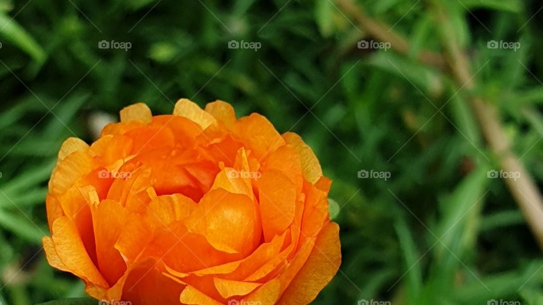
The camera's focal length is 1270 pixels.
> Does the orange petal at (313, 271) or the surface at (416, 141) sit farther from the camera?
The surface at (416, 141).
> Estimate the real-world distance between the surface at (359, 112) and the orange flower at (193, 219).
Roughly 0.13 meters.
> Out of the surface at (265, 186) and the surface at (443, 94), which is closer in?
The surface at (265, 186).
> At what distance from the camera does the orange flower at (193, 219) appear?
Roughly 0.13 meters.
